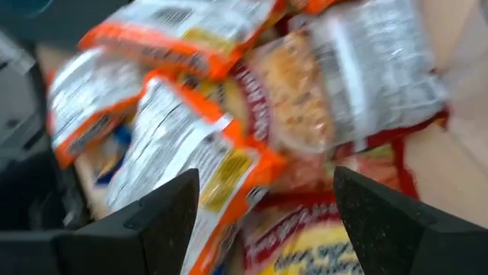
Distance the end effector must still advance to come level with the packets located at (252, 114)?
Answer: 6.7 centimetres.
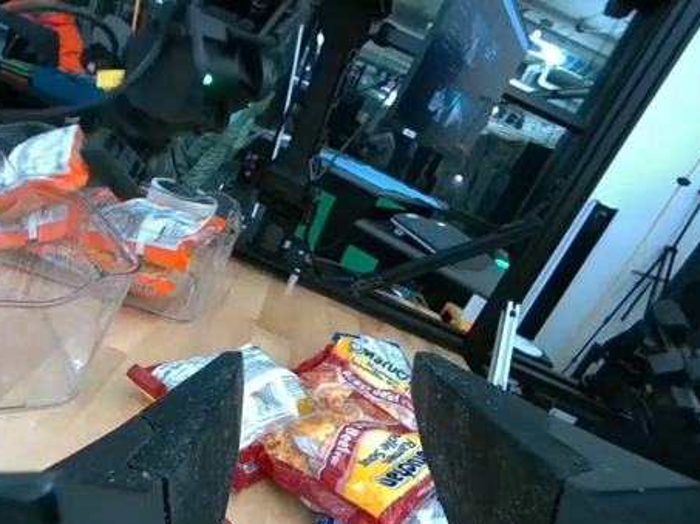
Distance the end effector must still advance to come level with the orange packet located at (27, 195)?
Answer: 35.9 centimetres.
